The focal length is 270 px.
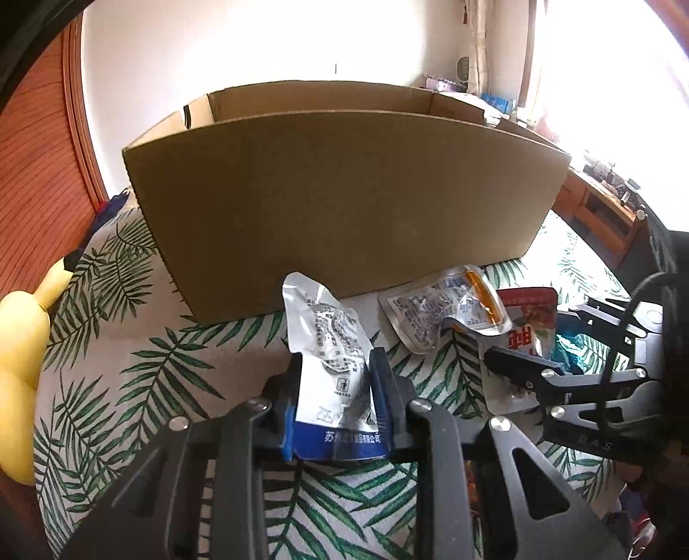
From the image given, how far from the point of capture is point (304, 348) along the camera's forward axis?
4.11 inches

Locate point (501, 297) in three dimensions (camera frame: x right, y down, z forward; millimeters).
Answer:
(113, 8, 164)

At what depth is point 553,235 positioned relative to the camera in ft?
0.909

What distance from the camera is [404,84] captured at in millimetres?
1617

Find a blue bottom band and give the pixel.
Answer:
(336, 441)

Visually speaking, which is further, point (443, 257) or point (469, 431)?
point (443, 257)

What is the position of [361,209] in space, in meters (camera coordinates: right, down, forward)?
(0.009, -0.038, 0.129)

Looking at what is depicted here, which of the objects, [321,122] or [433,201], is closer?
[321,122]

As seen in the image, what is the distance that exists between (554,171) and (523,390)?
0.170 m

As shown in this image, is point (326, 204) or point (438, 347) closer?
point (326, 204)

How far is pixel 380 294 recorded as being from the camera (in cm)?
18.8

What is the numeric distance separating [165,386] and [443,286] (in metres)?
0.195

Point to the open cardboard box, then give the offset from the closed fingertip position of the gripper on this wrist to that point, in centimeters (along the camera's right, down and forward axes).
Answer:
(345, 203), offset (0.1, -7.4, -0.8)

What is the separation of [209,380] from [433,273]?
17.3 cm

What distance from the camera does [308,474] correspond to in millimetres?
105

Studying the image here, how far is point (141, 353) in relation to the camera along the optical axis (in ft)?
0.456

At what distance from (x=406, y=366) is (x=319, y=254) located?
8.3cm

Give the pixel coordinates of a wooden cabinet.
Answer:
(603,211)

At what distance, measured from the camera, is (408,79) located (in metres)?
1.584

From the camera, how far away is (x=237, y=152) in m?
0.087

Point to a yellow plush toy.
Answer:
(20, 328)
